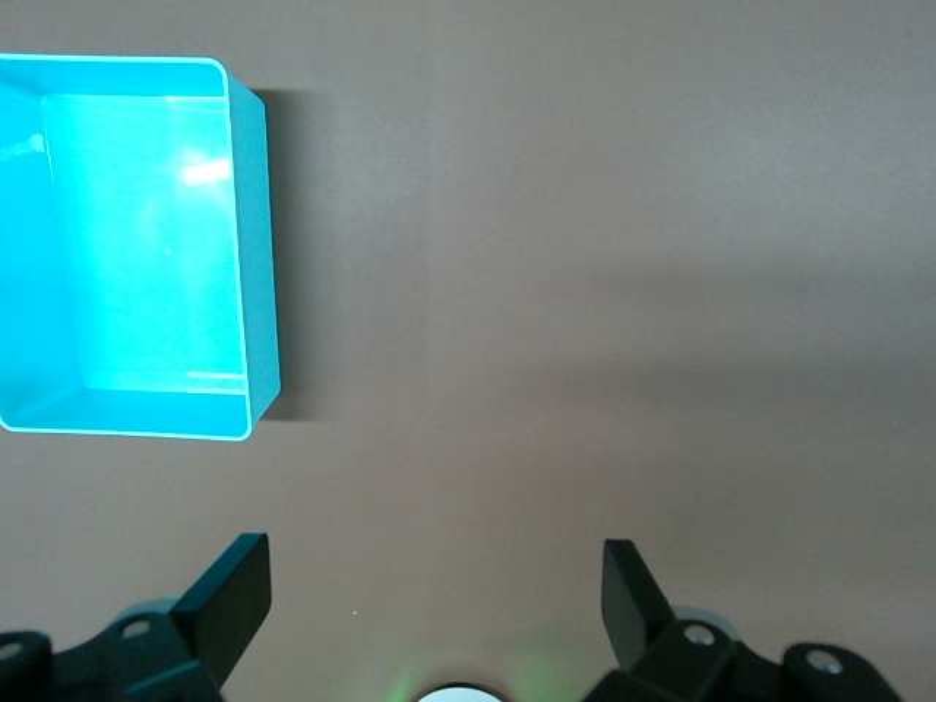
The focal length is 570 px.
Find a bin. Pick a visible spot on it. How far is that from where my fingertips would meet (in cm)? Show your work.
Where the fingertips would meet: pixel (437, 571), depth ≈ 16.4 cm
Bin: pixel (258, 249), depth ≈ 53.1 cm
Forward = object depth - fingertip depth = 53.1 - 16.4 = 36.7 cm
Right of the fingertips ≈ -19.1 cm
Down from the fingertips ≈ -16.4 cm
Total distance = sqrt(forward^2 + right^2 + down^2) = sqrt(36.7^2 + (-19.1)^2 + (-16.4)^2) = 44.5 cm
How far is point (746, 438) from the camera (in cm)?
60.5
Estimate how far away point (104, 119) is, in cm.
55.0
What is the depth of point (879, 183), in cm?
54.0
